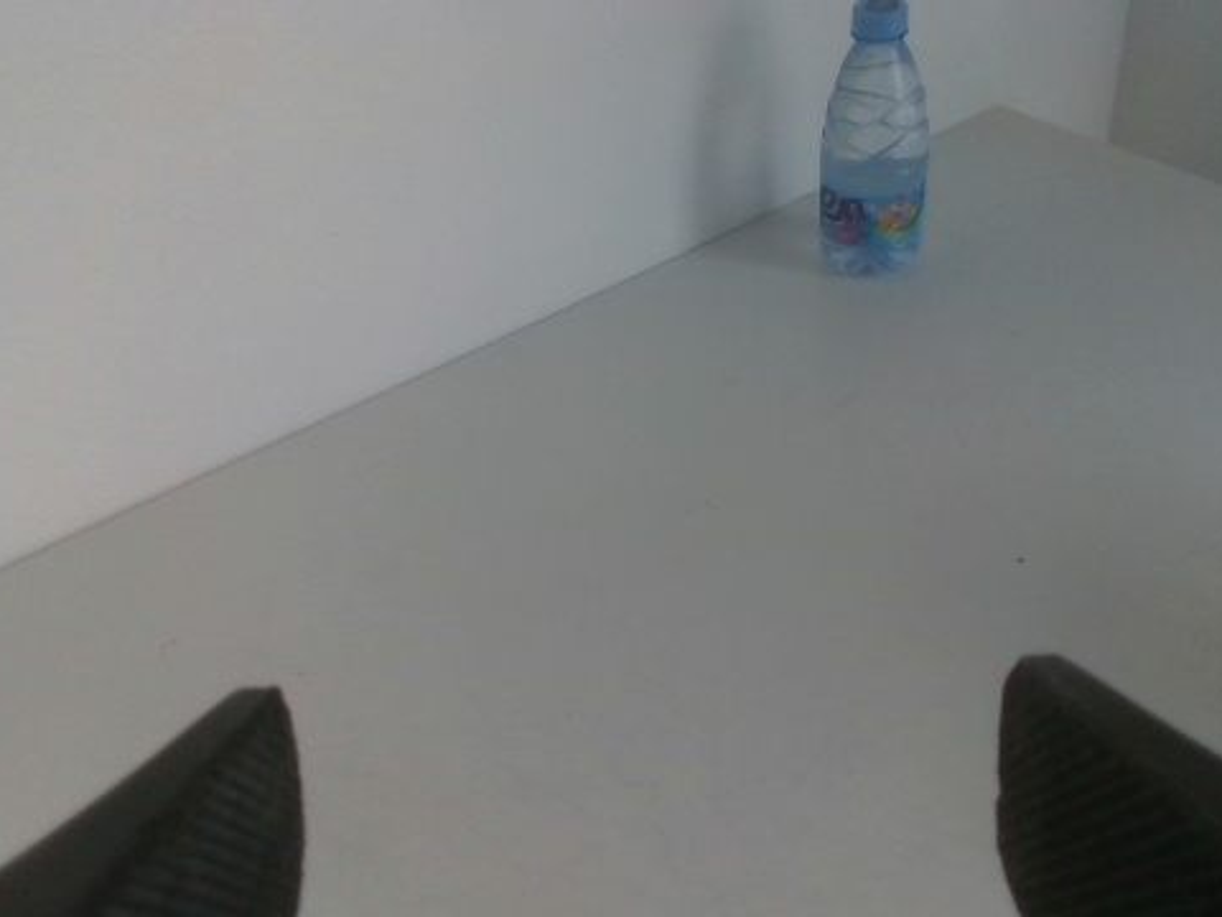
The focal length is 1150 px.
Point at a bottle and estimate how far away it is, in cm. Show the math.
Pixel: (874, 131)
Edges: (823, 137), (927, 137)
Size in pixels = 927 − 823 = 104 px
Actual size ≈ 6.3 cm
Depth = focal length × actual size / size in pixels = 1150 × 6.3 / 104 = 69.7 cm
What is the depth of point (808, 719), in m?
0.493
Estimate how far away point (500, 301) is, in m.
0.729
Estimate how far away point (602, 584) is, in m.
0.572
